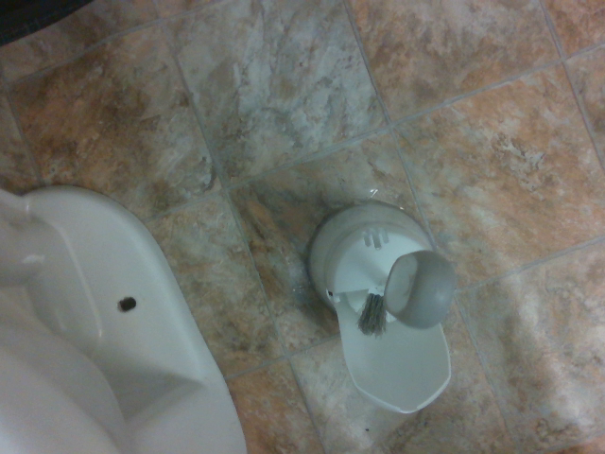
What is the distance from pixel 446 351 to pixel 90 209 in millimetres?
396

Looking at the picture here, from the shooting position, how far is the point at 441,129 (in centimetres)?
61.7

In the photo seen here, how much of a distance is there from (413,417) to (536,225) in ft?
0.806

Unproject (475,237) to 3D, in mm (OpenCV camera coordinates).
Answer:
(186, 18, 618)

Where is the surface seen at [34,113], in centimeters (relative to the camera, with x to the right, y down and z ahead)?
(-29.7, -11.9, 64.2)

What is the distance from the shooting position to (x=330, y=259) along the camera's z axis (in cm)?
50.6

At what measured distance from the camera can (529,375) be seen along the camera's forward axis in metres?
0.620

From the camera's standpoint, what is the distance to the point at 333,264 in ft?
1.582

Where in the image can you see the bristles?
[370, 317]

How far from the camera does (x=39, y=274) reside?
24.68 inches

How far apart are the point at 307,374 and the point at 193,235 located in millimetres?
199

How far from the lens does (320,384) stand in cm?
63.4

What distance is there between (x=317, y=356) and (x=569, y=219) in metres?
0.307

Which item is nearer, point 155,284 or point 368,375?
point 368,375

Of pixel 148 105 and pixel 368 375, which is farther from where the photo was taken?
pixel 148 105

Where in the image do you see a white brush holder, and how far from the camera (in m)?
(370, 249), 0.463 m

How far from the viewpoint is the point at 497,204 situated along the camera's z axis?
61.6cm

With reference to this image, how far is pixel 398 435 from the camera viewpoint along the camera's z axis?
2.072 feet
